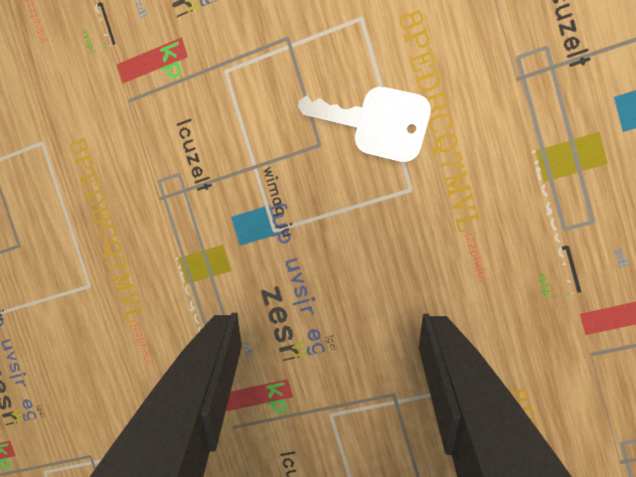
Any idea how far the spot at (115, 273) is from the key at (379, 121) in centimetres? Around 14 cm.
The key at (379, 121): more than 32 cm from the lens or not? No.
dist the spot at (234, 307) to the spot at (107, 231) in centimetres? Around 7 cm.
